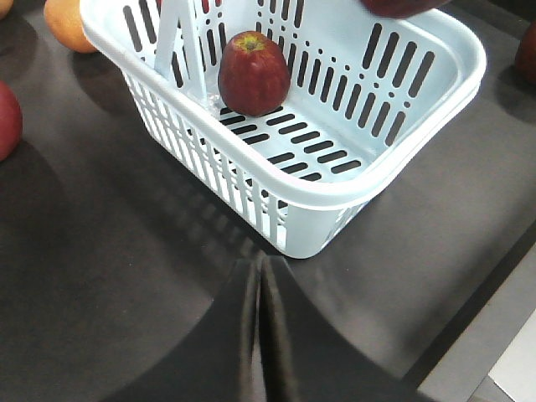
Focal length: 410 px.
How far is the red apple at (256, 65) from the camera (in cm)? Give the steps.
Physical span ≈ 7.8 cm
Edge pixels: (246, 114), (263, 34)
Span in the image = √((263 − 246)² + (114 − 34)²) = 82 px
Distance = focal length × physical span ÷ span in the image = 410 × 7.8 ÷ 82 = 39.0 cm
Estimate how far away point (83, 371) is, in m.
0.31
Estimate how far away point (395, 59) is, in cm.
34.4
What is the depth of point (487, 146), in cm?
42.8
